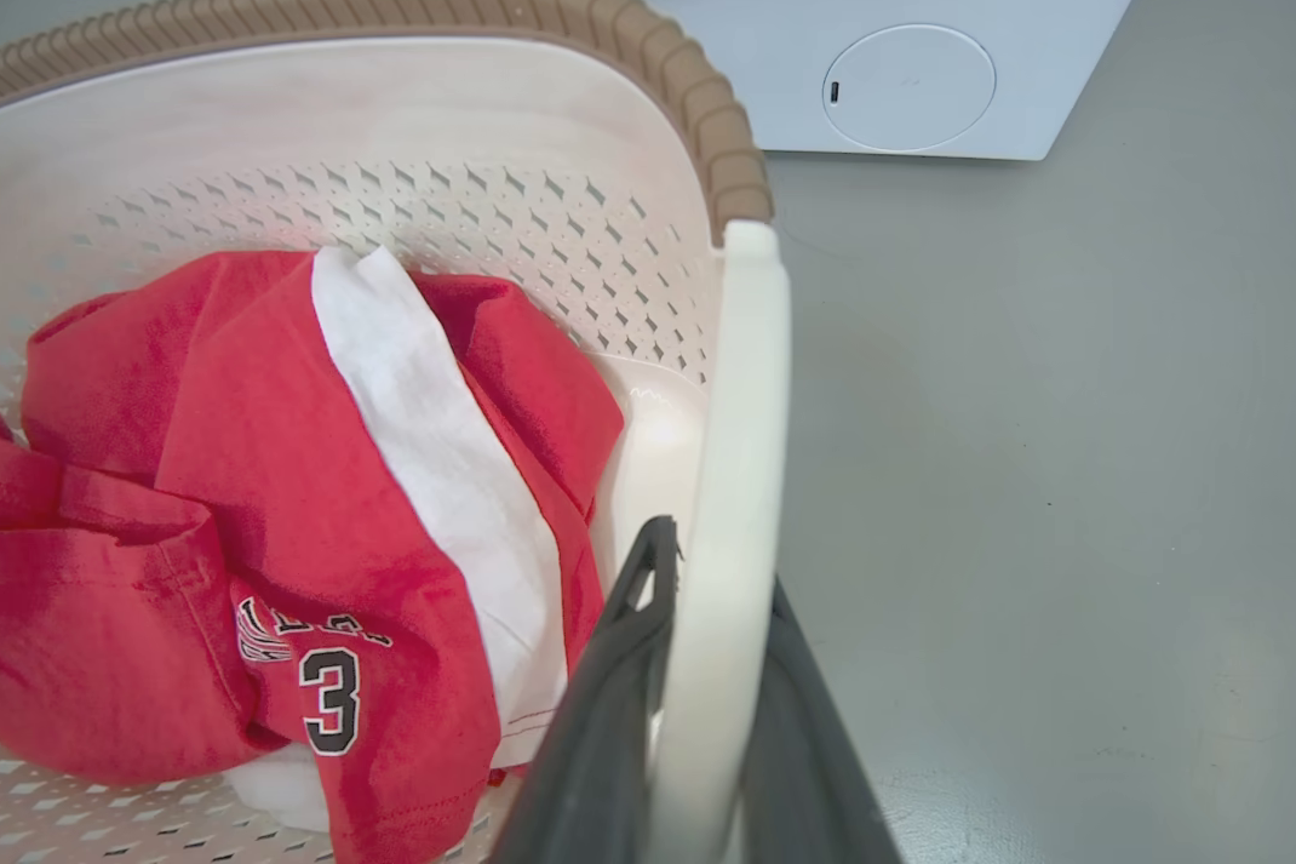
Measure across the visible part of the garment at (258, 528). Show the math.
Real span: about 16.8 cm
Edges: (177, 777), (348, 256)
Span in the image = sqrt((348 - 177)^2 + (777 - 256)^2) = 548 px
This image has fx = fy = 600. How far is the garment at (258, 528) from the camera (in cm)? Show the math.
Depth = focal length * real span / span in the image = 600 * 16.8 / 548 = 18.4 cm
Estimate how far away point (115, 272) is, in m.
0.192
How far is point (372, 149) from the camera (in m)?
0.153
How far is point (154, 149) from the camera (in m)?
0.157
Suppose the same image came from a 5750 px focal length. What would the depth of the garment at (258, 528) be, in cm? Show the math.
Depth = focal length * real span / span in the image = 5750 * 16.8 / 548 = 176.3 cm
